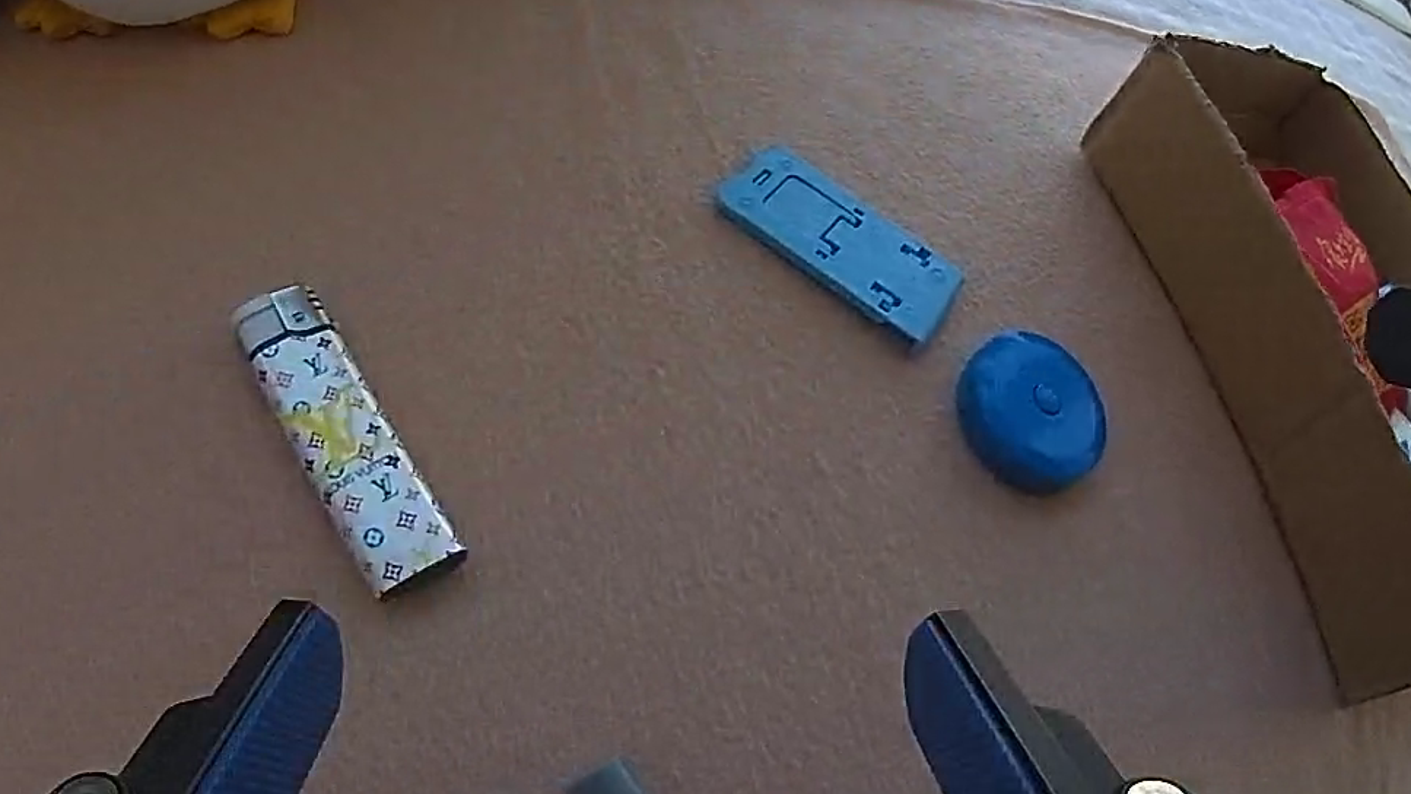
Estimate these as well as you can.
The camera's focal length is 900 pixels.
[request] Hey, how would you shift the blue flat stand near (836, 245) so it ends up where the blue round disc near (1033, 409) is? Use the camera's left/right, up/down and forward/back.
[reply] 5.3 centimeters to the right, then 4.8 centimeters down, then 2.3 centimeters back
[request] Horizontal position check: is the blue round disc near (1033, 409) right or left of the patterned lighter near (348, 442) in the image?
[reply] right
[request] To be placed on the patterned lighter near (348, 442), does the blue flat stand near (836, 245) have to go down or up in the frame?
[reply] down
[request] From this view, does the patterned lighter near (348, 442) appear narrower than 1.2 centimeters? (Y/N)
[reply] N
